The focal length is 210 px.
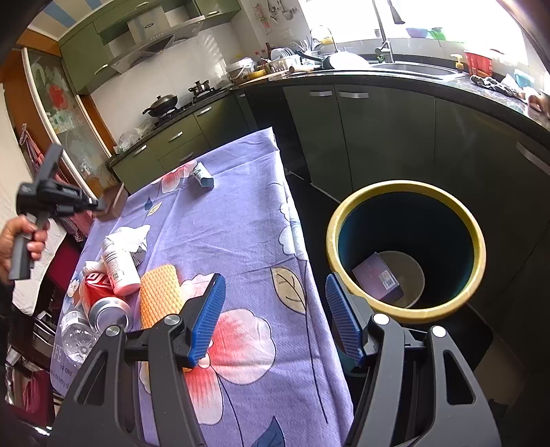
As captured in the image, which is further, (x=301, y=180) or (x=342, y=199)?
(x=301, y=180)

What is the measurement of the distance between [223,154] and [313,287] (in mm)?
386

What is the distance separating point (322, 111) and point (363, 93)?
0.271 meters

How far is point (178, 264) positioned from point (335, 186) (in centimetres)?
101.3

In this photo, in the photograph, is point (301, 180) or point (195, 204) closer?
point (195, 204)

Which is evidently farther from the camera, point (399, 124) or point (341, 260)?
point (399, 124)

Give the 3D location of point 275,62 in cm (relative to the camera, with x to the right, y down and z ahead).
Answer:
(1.7, -118.5, 119.5)

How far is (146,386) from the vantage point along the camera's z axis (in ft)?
0.485

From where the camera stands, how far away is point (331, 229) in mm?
282

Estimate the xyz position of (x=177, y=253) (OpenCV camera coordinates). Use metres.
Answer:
(-0.141, 0.039, 0.288)

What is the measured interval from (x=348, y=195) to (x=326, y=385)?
40.93 inches

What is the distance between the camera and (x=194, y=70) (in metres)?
1.671

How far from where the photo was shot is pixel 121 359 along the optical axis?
0.050 m

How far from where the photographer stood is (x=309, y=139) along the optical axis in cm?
105.6

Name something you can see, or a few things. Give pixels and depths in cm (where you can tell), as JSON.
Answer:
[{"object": "orange ribbed sponge", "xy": [160, 296], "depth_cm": 20.4}, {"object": "yellow-rimmed dark round bin", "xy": [406, 251], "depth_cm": 35.2}, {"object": "purple box", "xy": [376, 280], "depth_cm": 31.1}, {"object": "white plastic bottle", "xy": [119, 265], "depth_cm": 23.2}, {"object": "red drink can", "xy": [103, 296]}]

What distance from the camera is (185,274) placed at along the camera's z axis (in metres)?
0.251

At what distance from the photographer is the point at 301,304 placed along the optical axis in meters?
0.173

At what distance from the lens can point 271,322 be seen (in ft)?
0.572
